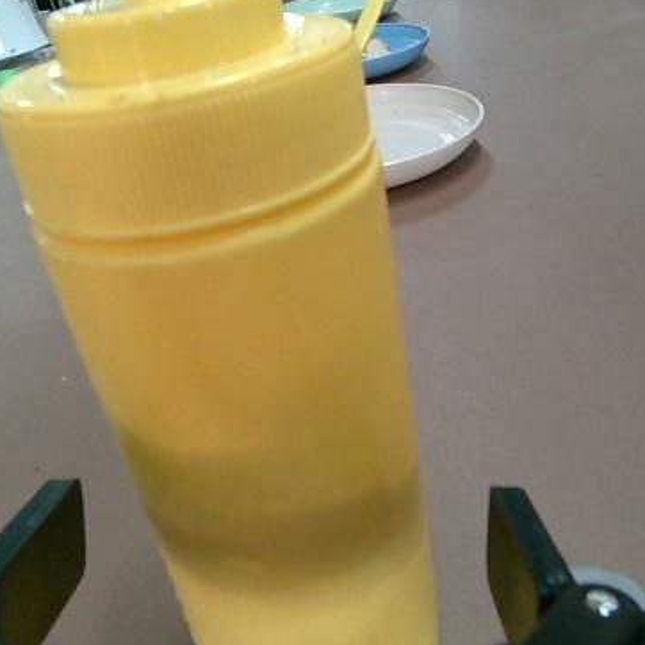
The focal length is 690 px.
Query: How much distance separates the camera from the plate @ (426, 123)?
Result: 542 mm
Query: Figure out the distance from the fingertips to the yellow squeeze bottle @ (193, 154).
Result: 102 mm
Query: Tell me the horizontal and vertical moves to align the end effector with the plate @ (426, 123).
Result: right by 84 mm and up by 115 mm
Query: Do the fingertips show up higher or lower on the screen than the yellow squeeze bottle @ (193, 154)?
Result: lower
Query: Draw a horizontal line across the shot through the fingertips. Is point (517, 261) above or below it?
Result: above
